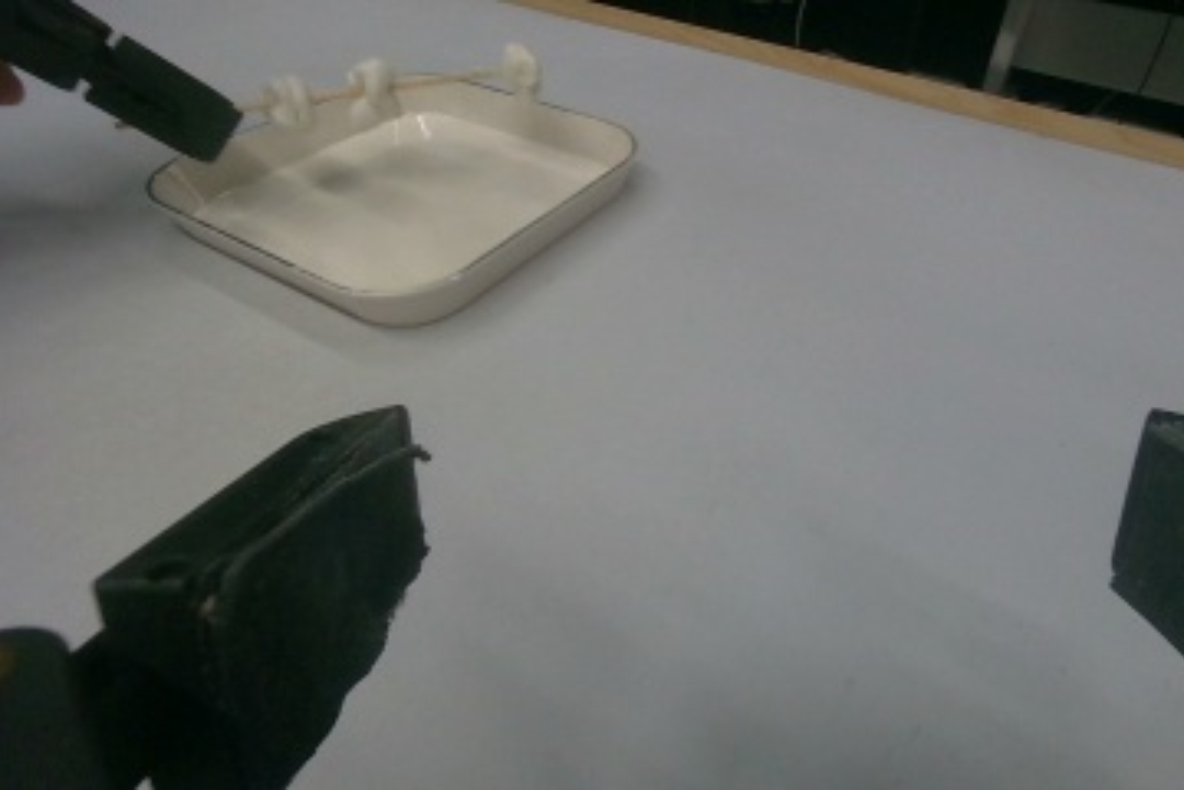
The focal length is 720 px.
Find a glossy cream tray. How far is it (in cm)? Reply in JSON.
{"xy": [396, 212], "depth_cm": 29.1}
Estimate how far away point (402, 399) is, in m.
0.216
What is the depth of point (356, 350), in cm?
23.2
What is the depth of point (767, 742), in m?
0.148
